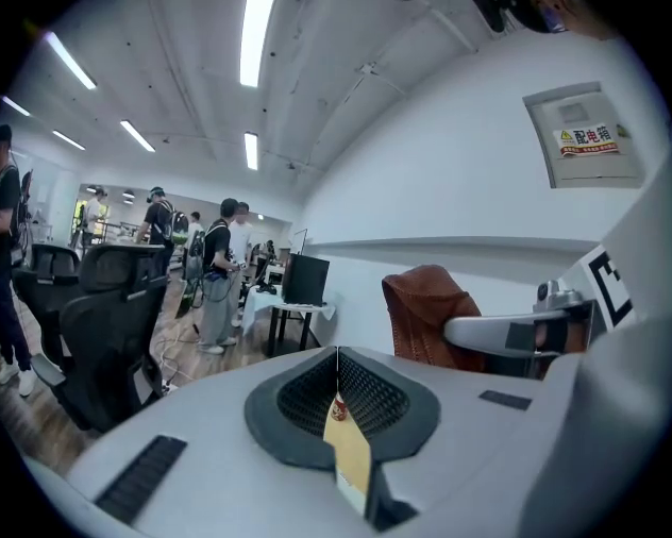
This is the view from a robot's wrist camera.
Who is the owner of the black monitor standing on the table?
The owner of the monitor cannot be determined from the photo.
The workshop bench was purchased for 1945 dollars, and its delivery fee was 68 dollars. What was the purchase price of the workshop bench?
1945 dollars
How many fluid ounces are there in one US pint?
There are 16 US fluid ounces in one US pint.
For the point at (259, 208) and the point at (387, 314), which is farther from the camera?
point at (259, 208)
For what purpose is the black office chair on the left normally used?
Sitting at a desk
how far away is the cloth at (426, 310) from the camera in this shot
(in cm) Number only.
13
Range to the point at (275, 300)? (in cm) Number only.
154
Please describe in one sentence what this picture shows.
The picture shows a wide-angle view of a bright indoor workspace, with a dark gripper in the foreground, office chairs and several standing people on the left, and a brown garment or cloth draped at the right.
